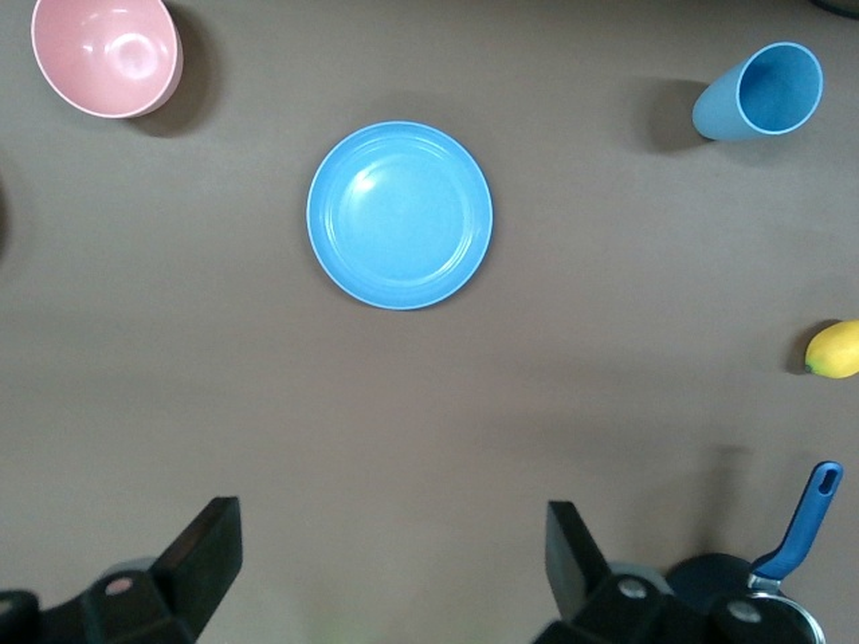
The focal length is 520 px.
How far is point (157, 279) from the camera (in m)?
0.587
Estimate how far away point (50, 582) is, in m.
0.654
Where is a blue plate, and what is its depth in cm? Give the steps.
Position in the image: (400, 215)
Endpoints: (315, 173), (483, 257)
Span in pixels = √((483 - 315)² + (257 - 173)²) = 188 px
Physical span ≈ 20.1 cm
Distance from the camera = focal length × physical span / span in pixels = 520 × 20.1 / 188 = 55.6 cm
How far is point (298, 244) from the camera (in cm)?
58.3
